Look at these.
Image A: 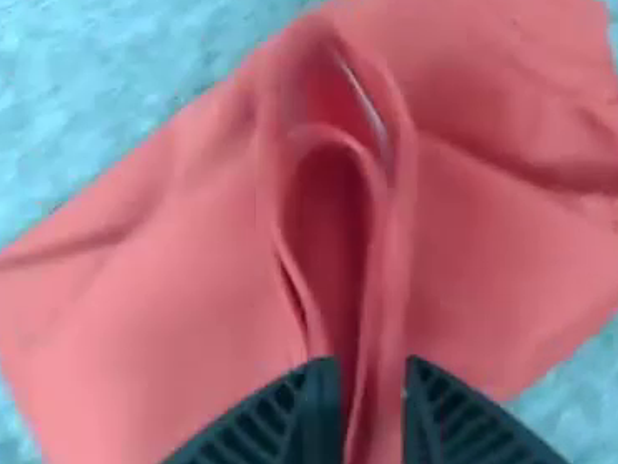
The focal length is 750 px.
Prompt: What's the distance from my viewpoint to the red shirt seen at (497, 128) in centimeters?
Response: Around 18.4 cm

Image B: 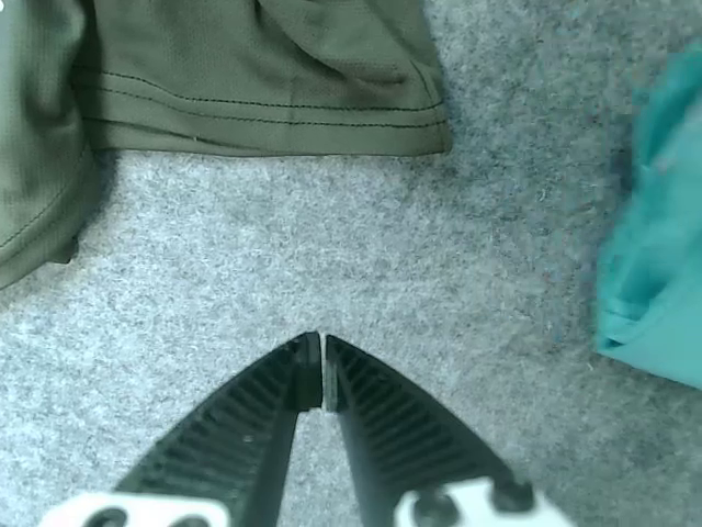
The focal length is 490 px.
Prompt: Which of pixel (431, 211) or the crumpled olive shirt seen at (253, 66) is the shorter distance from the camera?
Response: The crumpled olive shirt seen at (253, 66)

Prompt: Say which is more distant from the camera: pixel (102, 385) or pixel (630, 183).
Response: Pixel (102, 385)

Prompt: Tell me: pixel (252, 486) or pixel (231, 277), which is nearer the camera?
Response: Pixel (252, 486)

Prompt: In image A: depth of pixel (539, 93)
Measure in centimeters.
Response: Around 18.2 cm

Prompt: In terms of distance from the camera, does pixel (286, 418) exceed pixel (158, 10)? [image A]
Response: No

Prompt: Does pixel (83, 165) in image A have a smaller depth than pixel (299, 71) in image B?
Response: No

